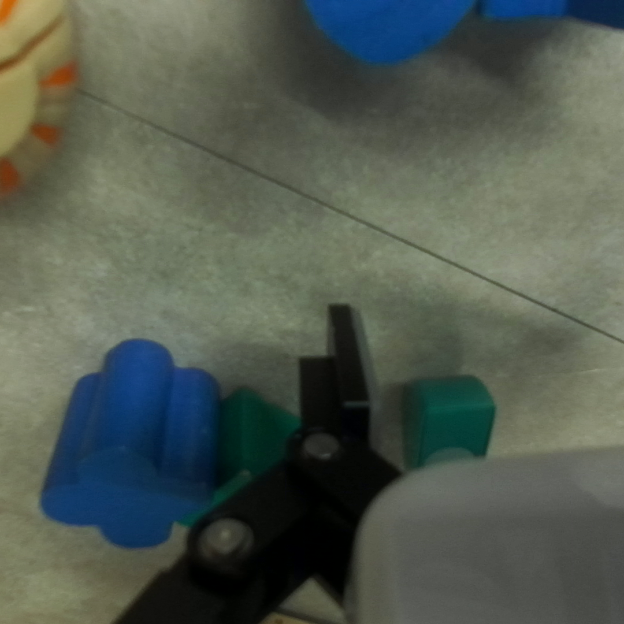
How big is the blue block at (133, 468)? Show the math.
Real size: about 5.5 cm
Opposite edges: (111, 541), (170, 355)
Apparent size = sqrt((170 - 111)^2 + (541 - 355)^2) = 195 px
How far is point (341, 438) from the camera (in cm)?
10.8
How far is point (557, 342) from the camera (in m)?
0.192
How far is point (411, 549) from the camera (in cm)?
7.2
